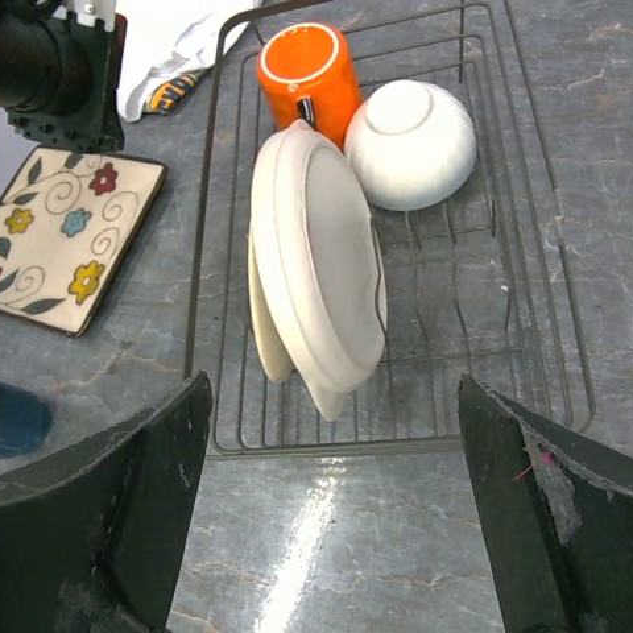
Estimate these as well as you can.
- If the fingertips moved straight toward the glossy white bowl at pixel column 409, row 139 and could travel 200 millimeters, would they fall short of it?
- Yes.
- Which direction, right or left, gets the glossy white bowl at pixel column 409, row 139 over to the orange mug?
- Left.
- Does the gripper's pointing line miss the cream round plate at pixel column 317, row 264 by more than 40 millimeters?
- Yes.
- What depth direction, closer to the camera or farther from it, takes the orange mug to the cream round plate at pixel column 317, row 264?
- Closer.
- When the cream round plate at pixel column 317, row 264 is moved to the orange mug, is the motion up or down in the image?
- Up.
